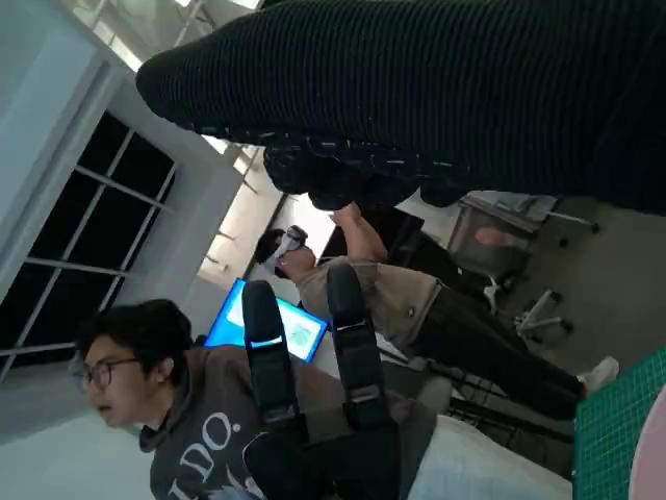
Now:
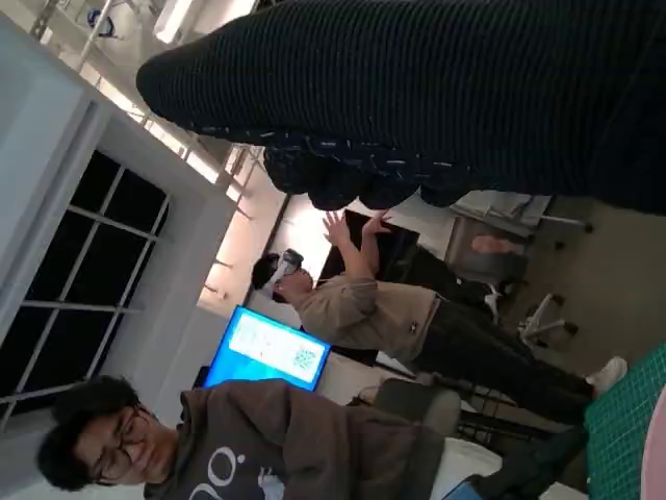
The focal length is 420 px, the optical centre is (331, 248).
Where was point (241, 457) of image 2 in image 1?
[237, 426]
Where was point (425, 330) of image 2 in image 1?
[422, 316]
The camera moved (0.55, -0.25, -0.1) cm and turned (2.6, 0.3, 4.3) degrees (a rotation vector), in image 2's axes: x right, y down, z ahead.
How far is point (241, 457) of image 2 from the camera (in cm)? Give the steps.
Match in image 1: (237, 426)
Lens distortion: small
Without the rotation = (237, 426) rotated by (-2.6, -0.3, -4.3) degrees = (247, 456)
Shift in x = 247 - 241 = 6 px, too small to triangulate
Estimated depth: about 76.7 cm
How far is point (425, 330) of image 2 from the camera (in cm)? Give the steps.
Match in image 1: (422, 316)
Lens distortion: small
Without the rotation = (422, 316) rotated by (-2.6, -0.3, -4.3) degrees = (426, 329)
Shift in x = 426 - 425 = 1 px, too small to triangulate
Estimated depth: about 127.9 cm
